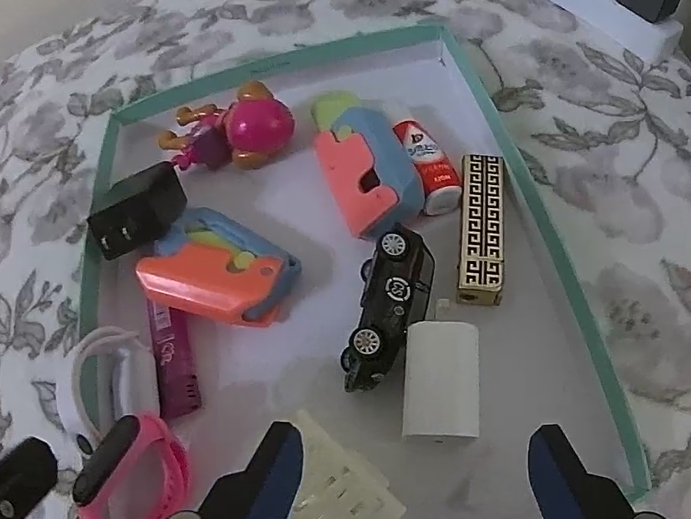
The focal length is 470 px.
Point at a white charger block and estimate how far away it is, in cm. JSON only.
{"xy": [440, 379], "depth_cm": 16.5}
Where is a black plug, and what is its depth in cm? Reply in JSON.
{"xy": [134, 211], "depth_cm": 19.4}
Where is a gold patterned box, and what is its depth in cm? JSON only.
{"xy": [482, 231], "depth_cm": 21.7}
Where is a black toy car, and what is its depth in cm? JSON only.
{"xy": [392, 300], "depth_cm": 18.8}
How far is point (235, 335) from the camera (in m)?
0.215
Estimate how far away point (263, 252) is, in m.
0.212
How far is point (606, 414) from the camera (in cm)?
19.1
